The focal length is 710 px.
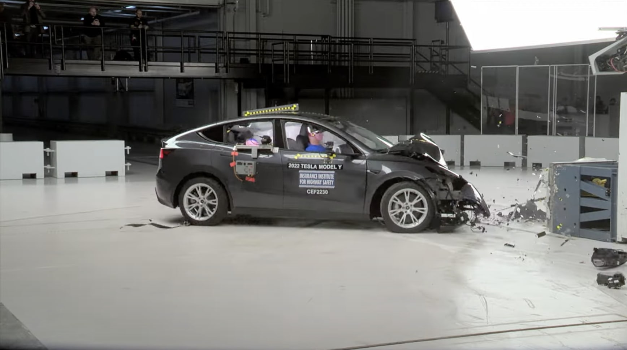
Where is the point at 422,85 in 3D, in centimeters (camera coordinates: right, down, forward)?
(360, -296, 2348)

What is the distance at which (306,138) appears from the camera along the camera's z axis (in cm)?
926

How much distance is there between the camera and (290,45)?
24562 millimetres

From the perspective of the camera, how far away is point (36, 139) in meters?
29.2

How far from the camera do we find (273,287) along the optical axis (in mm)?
6227

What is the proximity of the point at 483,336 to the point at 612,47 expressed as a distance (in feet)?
13.4

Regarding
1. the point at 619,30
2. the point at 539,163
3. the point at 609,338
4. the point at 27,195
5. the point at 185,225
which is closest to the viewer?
the point at 609,338

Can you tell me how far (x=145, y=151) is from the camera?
2439 cm

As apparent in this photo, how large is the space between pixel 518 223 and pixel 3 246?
6.56 m

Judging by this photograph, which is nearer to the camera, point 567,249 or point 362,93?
point 567,249

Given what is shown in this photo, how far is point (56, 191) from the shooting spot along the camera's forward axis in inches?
528

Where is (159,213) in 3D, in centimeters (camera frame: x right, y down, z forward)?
(-231, 58, 1071)

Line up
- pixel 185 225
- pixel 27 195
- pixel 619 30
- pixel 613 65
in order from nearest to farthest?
pixel 619 30, pixel 613 65, pixel 185 225, pixel 27 195

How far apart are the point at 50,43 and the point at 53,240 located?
451 inches

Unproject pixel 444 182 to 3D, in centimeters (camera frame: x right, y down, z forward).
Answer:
(161, 10, 876)

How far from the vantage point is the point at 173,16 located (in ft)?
92.6

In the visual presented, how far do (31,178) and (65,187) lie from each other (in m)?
2.18

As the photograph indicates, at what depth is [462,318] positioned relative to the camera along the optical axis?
5.32 m

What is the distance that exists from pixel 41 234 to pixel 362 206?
159 inches

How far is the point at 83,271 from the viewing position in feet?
22.7

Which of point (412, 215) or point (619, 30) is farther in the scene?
point (412, 215)

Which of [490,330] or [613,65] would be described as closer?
[490,330]

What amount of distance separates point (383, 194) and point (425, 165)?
64 cm
